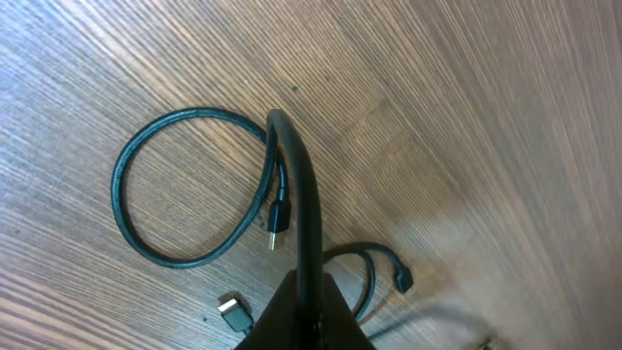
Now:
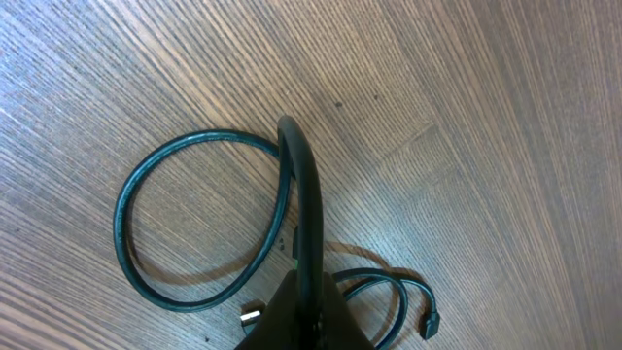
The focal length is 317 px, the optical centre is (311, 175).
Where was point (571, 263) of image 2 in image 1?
[536, 215]
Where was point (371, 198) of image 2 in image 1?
[338, 171]
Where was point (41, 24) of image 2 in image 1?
[19, 43]
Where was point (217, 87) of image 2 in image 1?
[182, 83]
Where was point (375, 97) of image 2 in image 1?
[327, 79]
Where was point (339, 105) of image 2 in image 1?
[295, 89]
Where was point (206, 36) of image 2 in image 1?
[167, 39]
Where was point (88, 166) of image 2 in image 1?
[76, 166]
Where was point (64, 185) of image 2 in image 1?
[56, 185]
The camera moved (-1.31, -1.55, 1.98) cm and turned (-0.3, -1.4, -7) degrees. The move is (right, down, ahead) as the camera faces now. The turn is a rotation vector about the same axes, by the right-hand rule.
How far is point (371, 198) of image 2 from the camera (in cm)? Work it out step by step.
Match in image 1: (338, 171)
Lens distortion: small
Corrected for the turn = (338, 171) rotated by (0.3, 1.4, 7) degrees = (346, 173)
Parallax in x = 346 - 371 = -25 px
Pixels from centre = 346 - 311 = 35 px
Depth = (focal length * move right - pixels from centre * move ahead) / parallax = (317 * (-1.31) - 35 * 1.98) / (-25) = (-415.27 - 69.3) / (-25) = -484.57 / (-25) = 19.4 cm
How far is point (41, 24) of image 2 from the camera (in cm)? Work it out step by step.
Match in image 1: (19, 43)
Lens distortion: small
Corrected for the turn = (19, 43) rotated by (0.3, 1.4, 7) degrees = (50, 10)
Parallax in y = 10 - 24 = -14 px
Pixels from centre = 10 - 175 = -165 px
Depth = (focal length * move down - pixels from centre * move ahead) / parallax = (317 * (-1.55) - (-165) * 1.98) / (-14) = (-491.35 - (-326.7)) / (-14) = -164.65 / (-14) = 11.8 cm
